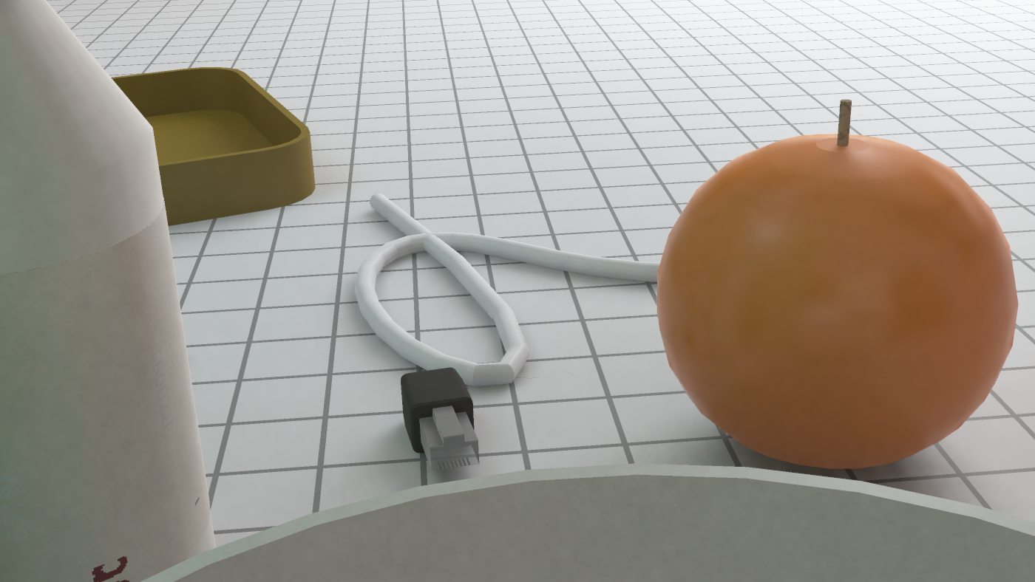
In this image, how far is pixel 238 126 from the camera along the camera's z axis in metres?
0.584

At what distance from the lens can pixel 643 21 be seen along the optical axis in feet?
2.652

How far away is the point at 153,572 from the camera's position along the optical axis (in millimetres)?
235

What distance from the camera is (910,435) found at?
0.266 m

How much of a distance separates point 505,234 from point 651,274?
0.070 meters

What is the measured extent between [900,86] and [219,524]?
465 mm

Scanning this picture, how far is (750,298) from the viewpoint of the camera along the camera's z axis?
0.853ft

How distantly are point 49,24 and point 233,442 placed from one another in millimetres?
134

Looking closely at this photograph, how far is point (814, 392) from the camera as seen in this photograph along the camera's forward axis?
25.9cm

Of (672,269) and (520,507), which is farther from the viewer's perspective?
(672,269)

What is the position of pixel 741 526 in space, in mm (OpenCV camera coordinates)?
(31, 33, 171)

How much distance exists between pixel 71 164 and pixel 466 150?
0.351 metres

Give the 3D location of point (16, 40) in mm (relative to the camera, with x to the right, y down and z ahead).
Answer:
(-83, -41, 203)

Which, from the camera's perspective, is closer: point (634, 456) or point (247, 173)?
point (634, 456)

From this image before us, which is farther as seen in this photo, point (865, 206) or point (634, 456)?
point (634, 456)

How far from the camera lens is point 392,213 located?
0.456 meters

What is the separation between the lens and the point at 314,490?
0.292 m
